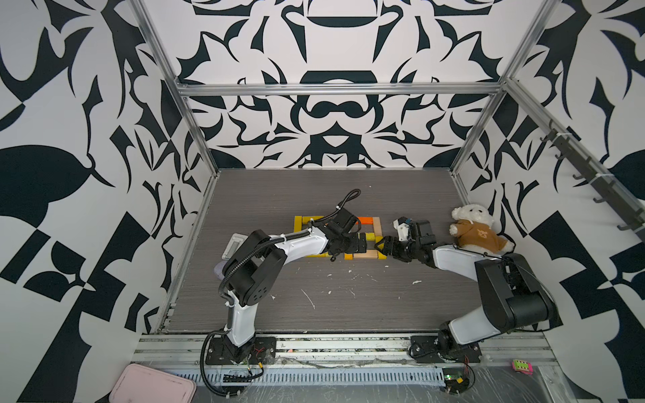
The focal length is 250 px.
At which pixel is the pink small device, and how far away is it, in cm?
(524, 367), 70.8 cm
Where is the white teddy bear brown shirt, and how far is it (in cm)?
(472, 225), 94.3 cm
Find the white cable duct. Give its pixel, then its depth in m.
(267, 376), 0.716 m
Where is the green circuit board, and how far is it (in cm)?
(456, 380), 71.8 cm
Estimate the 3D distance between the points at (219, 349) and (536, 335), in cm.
97.4
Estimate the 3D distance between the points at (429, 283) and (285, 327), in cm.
51.1
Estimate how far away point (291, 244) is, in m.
0.559
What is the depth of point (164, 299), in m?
0.901
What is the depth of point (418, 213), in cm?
107.4
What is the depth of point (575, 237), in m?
0.684
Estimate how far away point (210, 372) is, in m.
0.720
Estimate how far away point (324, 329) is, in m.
0.799
